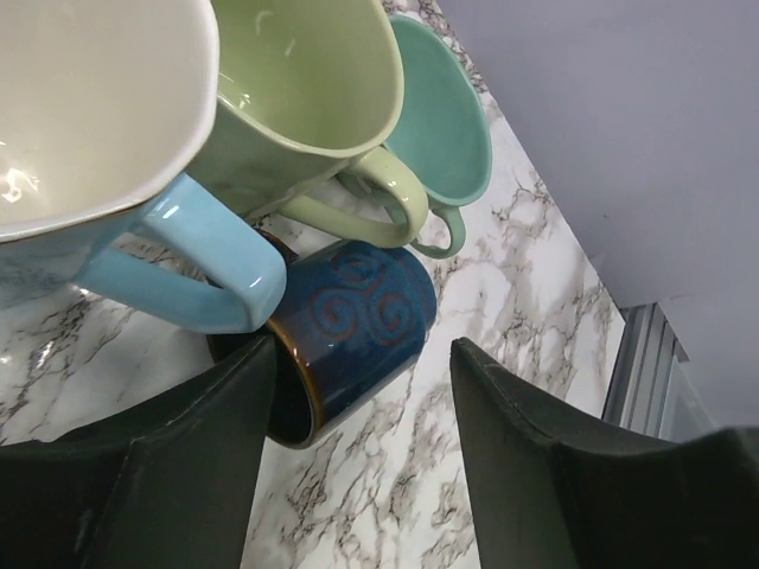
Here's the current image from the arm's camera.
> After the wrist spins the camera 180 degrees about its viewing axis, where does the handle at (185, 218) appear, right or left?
right
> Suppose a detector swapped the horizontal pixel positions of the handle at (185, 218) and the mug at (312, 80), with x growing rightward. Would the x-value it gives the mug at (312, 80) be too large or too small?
too small
